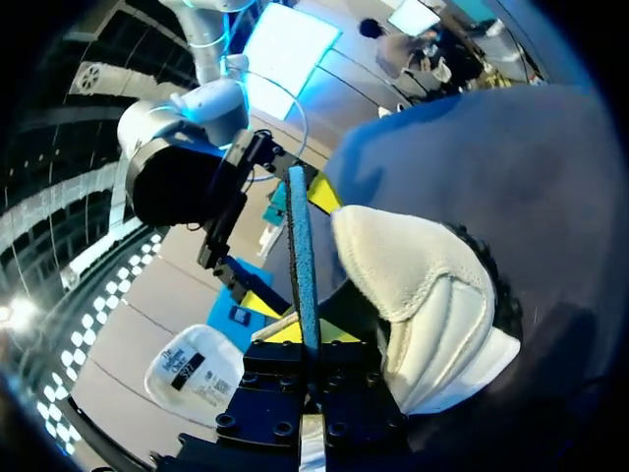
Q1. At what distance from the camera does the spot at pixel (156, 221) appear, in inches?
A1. 5.0 inches

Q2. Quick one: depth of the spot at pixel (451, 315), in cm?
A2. 7.3 centimeters

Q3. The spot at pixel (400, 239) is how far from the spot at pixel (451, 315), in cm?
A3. 4.3 centimeters

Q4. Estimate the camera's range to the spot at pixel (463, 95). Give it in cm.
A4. 20.0 centimeters

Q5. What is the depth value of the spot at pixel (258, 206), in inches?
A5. 95.9 inches

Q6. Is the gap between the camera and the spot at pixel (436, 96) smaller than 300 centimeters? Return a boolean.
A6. true

